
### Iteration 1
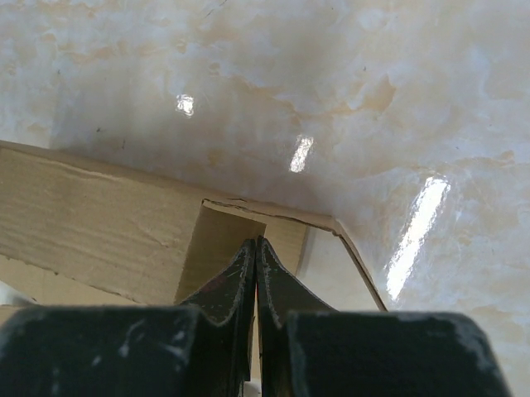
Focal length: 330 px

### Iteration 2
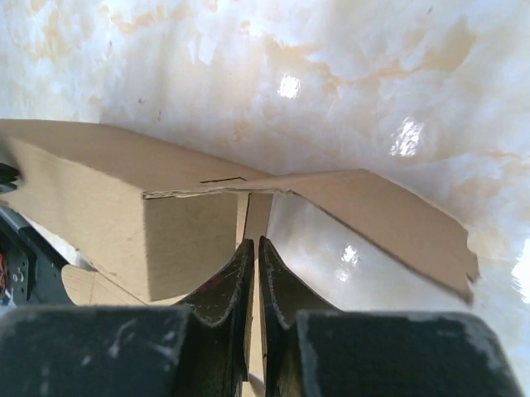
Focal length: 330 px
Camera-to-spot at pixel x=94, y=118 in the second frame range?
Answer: 10.8 inches
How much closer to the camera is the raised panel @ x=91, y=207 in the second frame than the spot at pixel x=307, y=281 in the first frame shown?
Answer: 3.4 inches
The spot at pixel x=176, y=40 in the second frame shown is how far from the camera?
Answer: 8.3 inches
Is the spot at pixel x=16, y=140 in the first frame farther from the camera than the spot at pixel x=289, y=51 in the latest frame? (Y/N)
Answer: Y
